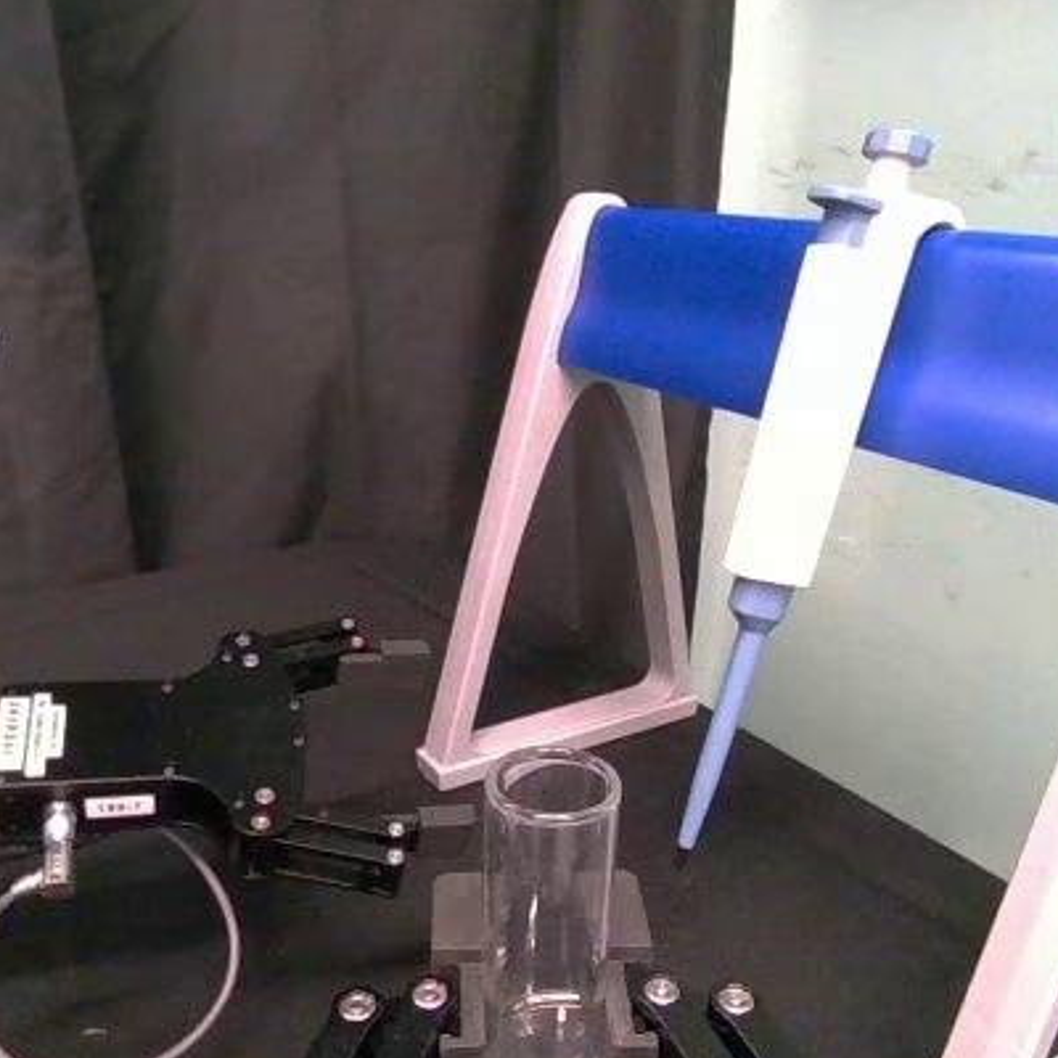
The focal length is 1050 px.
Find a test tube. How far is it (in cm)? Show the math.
Location: (548, 842)
Opposite edges: (488, 932), (607, 932)
Size in pixels = 607 - 488 = 119 px
Real size ~ 1.6 cm
Depth = focal length * real size / size in pixels = 1050 * 1.6 / 119 = 14.1 cm
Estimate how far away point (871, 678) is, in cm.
87.2
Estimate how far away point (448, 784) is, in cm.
52.0
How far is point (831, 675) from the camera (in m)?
0.908
